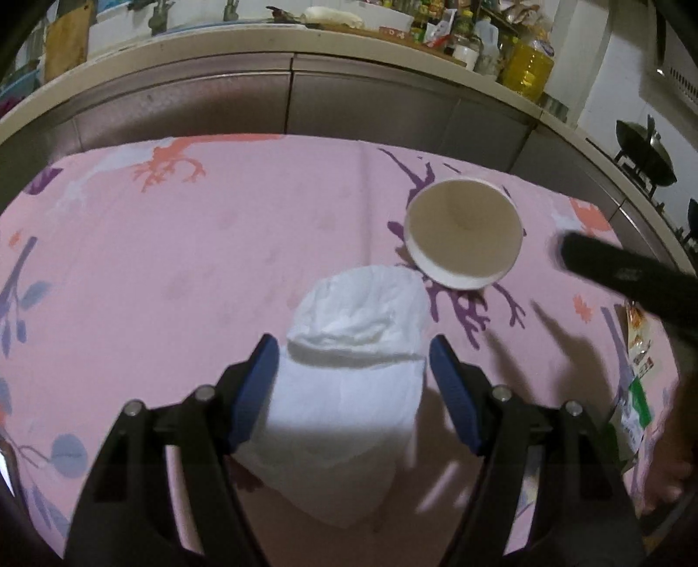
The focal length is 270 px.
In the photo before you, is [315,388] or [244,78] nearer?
[315,388]

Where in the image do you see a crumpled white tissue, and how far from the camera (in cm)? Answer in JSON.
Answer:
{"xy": [349, 371], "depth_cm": 11.8}

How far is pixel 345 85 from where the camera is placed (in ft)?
1.262

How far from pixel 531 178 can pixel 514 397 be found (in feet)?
2.976

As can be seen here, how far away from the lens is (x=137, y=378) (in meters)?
0.097

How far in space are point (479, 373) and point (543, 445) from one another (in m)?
0.039

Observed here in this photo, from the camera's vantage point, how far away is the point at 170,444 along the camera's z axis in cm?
6.0

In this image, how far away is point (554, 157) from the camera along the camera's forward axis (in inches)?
23.69

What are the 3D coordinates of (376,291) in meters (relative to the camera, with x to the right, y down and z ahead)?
(0.011, 0.008, 0.129)

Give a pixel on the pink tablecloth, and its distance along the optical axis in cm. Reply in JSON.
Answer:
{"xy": [174, 261], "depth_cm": 14.4}

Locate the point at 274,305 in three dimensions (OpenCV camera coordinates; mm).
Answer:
(-43, 16, 141)

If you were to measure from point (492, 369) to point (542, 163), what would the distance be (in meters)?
0.840

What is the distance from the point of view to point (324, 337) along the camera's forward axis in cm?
11.3

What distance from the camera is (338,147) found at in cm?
26.7

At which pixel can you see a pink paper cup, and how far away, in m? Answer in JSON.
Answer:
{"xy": [464, 235], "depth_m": 0.158}

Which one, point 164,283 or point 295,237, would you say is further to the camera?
point 295,237

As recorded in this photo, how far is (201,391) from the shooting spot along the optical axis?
71 mm

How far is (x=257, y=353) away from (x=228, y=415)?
0.031 meters

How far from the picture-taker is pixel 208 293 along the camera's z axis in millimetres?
137

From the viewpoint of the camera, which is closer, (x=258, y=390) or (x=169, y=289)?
(x=258, y=390)
